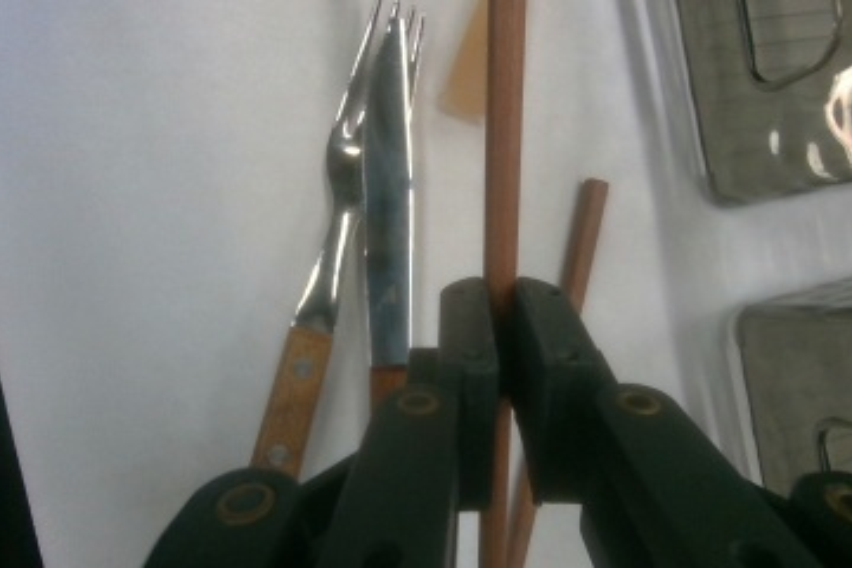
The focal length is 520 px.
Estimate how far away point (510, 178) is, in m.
0.09
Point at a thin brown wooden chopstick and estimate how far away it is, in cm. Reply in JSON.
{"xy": [592, 197], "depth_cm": 18.1}
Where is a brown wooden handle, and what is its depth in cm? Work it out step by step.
Location: (282, 441)
Endpoints: (271, 394), (317, 407)
Size in the image = sqrt((317 - 271)^2 + (407 - 394)^2) = 48 px
Physical size: about 1.4 cm
Distance = focal length * physical size / size in the image = 520 * 1.4 / 48 = 15.2 cm
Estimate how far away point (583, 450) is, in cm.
7.2
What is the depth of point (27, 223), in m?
0.15
